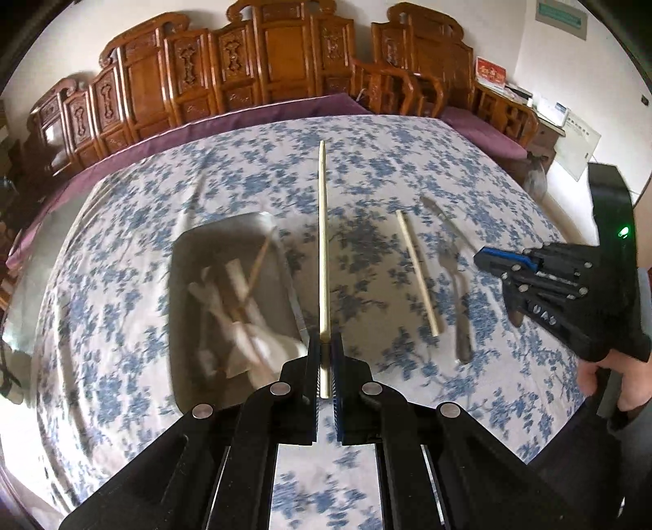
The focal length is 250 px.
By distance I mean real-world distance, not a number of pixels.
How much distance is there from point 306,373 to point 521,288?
0.520 feet

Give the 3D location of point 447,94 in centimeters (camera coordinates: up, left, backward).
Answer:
(63.3, -42.1, -61.9)

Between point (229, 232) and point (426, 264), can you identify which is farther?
point (426, 264)

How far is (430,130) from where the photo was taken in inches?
21.85

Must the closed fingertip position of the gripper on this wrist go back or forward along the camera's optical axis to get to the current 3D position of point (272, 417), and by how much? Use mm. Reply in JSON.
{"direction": "back", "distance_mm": 63}

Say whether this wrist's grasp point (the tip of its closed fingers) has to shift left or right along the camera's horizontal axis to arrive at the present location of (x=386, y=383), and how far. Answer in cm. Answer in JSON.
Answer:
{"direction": "right", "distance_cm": 5.7}

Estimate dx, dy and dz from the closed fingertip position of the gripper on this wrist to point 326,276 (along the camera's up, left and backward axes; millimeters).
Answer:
(35, -1, -12)

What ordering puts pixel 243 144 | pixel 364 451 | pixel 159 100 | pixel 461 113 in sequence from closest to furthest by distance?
1. pixel 364 451
2. pixel 243 144
3. pixel 159 100
4. pixel 461 113

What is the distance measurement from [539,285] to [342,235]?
0.237 m

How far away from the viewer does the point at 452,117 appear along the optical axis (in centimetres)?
89.9

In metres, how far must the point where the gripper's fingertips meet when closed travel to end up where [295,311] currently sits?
0.119

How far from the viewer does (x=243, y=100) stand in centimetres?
92.2

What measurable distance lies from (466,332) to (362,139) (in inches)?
17.47

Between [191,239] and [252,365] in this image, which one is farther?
[191,239]

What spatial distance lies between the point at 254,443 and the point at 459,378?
23.2cm

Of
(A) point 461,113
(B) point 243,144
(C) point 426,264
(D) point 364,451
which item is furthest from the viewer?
(A) point 461,113

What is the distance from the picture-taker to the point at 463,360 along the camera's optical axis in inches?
8.91

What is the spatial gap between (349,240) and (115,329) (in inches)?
13.00

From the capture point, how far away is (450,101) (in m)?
1.083

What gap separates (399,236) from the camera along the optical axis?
0.321 meters

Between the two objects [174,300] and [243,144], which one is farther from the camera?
[243,144]

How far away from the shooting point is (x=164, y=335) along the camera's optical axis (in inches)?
9.28

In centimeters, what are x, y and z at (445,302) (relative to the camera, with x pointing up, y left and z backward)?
(-2.9, -13.9, -26.6)

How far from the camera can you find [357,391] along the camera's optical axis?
0.080 m

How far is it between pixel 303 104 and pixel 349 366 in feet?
3.732

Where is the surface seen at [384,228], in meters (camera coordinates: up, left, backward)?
(0.066, -0.079, -0.329)

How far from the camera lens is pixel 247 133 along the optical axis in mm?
507
